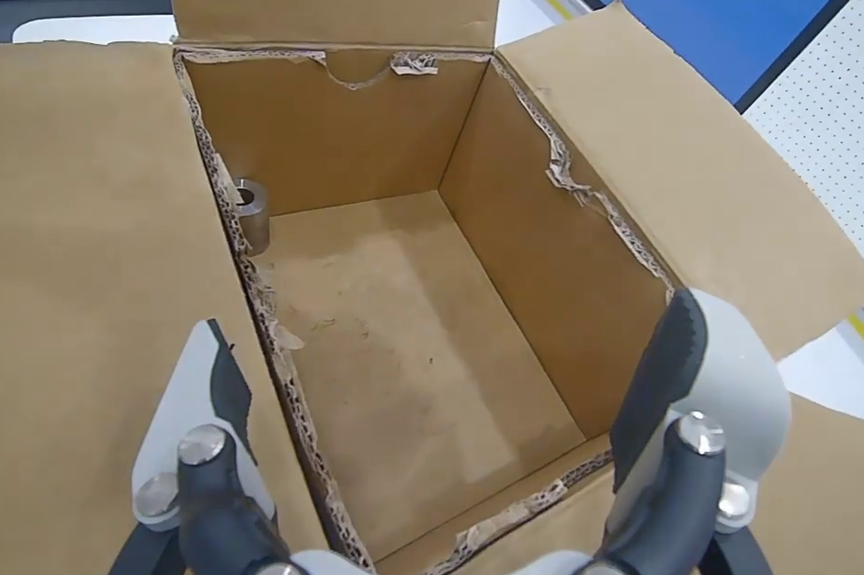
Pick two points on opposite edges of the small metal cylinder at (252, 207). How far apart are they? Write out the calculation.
Physical span ≈ 6.0 cm
Endpoints: (251, 180), (256, 254)
Apparent span = sqrt((256 - 251)^2 + (254 - 180)^2) = 74 px
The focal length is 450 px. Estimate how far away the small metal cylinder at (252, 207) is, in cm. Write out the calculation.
Distance = focal length * physical span / apparent span = 450 * 6.0 / 74 = 36.5 cm
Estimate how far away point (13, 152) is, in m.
0.179
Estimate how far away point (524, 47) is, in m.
0.365
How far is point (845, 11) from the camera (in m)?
1.613
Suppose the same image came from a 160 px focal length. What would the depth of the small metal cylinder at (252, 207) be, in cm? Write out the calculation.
Distance = focal length * physical span / apparent span = 160 * 6.0 / 74 = 13.0 cm
